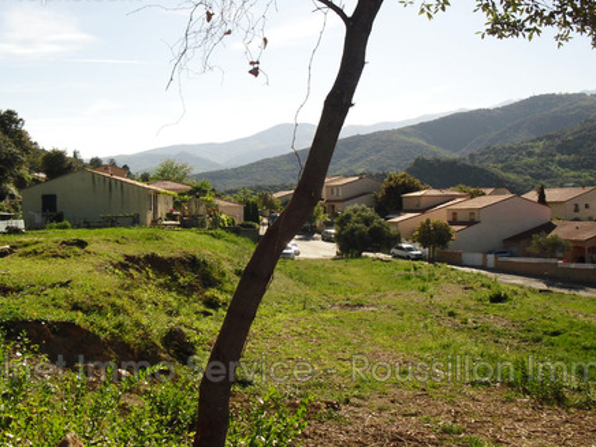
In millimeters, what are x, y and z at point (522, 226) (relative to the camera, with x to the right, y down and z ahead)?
(26069, 329, 55820)

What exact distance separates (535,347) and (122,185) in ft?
86.9

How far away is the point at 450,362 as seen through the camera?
36.6ft

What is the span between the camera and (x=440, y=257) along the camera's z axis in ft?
168

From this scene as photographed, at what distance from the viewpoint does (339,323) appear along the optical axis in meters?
16.2

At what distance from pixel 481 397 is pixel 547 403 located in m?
1.10

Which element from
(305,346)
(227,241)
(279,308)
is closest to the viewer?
(305,346)

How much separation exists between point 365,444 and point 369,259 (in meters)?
35.2

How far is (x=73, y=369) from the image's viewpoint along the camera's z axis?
7625 millimetres

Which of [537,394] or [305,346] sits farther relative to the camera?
[305,346]

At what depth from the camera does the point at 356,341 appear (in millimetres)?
13613

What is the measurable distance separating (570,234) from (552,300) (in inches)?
1072

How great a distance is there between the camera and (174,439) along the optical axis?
5304 mm

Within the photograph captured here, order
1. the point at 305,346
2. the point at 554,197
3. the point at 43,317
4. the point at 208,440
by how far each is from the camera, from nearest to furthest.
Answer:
the point at 208,440, the point at 43,317, the point at 305,346, the point at 554,197

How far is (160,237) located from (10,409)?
60.3 feet

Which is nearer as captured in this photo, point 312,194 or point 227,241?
point 312,194

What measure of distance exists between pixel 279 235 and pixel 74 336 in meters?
6.32

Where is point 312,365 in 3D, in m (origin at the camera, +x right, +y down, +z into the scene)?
(0.32, 3.07, 10.60)

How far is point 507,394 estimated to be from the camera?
8949 mm

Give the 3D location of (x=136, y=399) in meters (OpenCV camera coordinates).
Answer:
(-2.41, 2.63, 7.45)

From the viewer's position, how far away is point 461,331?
602 inches

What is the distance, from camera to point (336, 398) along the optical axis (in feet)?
27.6

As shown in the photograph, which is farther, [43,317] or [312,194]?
[43,317]
